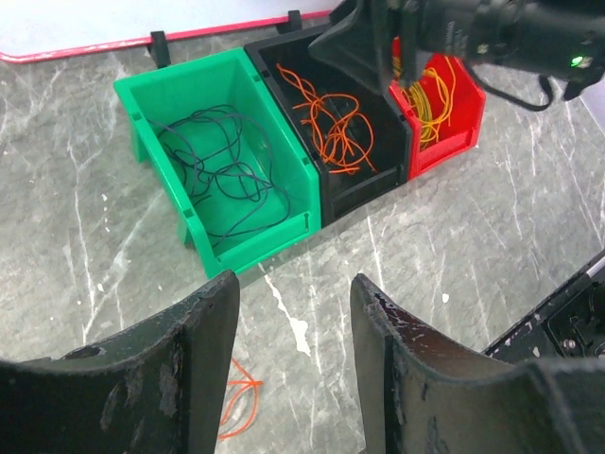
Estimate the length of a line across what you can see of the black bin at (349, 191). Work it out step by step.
True size ~ 18.1 cm
Edge pixels: (302, 30), (376, 197)
Size in the image = sqrt((376 - 302)**2 + (197 - 30)**2) = 183 px
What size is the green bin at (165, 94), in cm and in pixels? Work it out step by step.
True size ~ 18.3 cm
Edge pixels: (173, 66), (274, 253)
Size in the image = sqrt((274 - 173)**2 + (253 - 66)**2) = 213 px
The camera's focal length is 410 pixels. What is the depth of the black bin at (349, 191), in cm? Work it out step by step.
Distance = focal length * true size / size in the image = 410 * 18.1 / 183 = 40.6 cm
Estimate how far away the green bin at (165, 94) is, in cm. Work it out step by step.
Distance = focal length * true size / size in the image = 410 * 18.3 / 213 = 35.2 cm
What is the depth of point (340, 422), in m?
0.387
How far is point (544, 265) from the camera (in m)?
0.525
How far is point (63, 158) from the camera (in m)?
0.371
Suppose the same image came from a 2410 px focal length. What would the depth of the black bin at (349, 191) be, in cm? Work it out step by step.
Distance = focal length * true size / size in the image = 2410 * 18.1 / 183 = 238.4 cm
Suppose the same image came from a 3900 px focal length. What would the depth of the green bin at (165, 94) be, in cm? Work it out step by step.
Distance = focal length * true size / size in the image = 3900 * 18.3 / 213 = 335.1 cm
